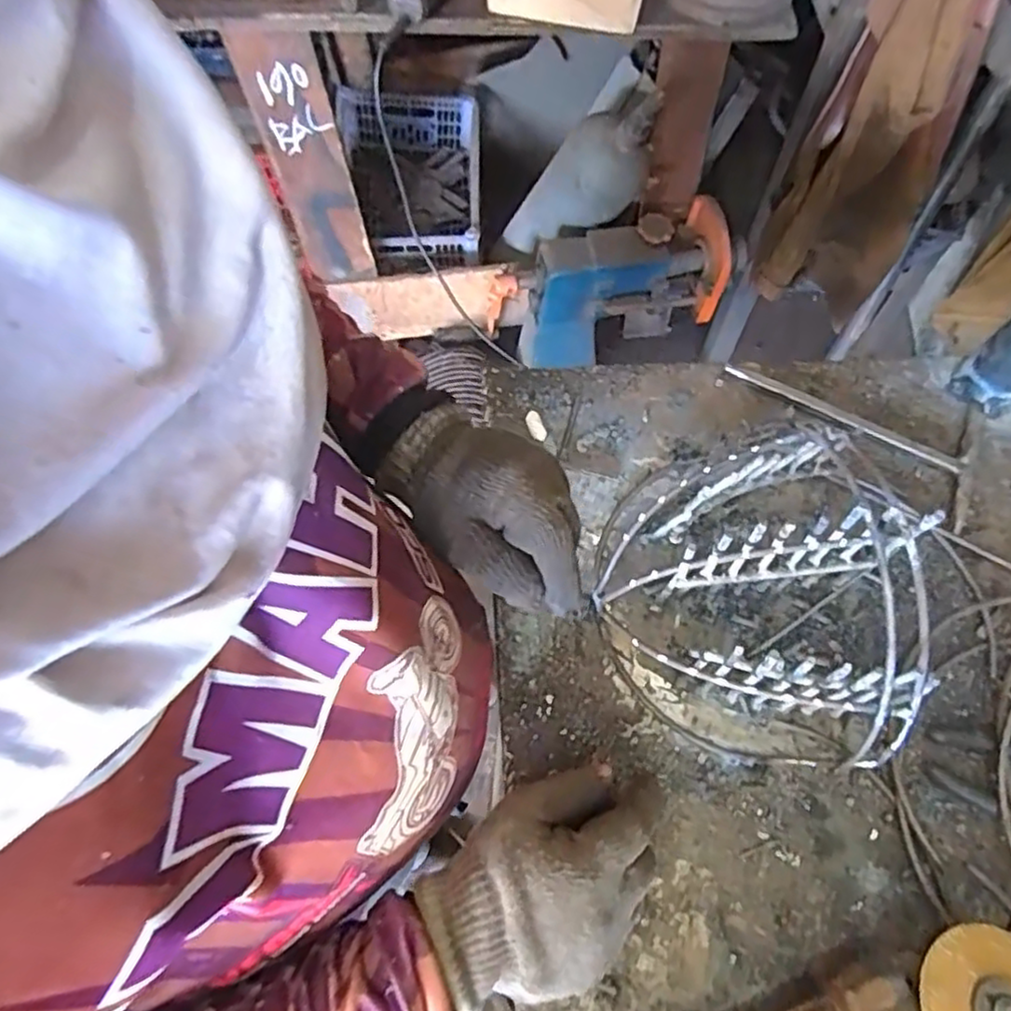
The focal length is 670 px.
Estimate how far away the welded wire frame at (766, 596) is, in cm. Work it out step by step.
Edges: (590, 596), (927, 596)
Actual size: about 22.9 cm
Size in the image = 927 - 590 = 337 px
Distance = focal length * actual size / size in the image = 670 * 22.9 / 337 = 45.5 cm
